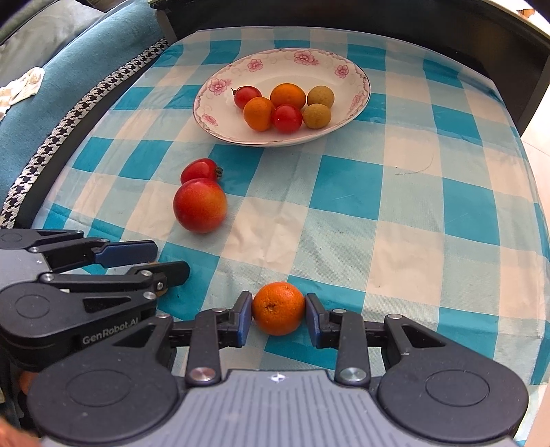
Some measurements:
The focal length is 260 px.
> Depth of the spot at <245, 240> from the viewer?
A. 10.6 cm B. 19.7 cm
B
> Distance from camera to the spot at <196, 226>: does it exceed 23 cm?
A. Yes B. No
B
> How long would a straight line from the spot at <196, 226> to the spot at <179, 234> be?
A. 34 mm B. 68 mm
A
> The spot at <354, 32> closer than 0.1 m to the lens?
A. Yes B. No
B
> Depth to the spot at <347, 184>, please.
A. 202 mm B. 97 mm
A
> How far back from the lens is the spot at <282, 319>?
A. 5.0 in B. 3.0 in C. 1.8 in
A
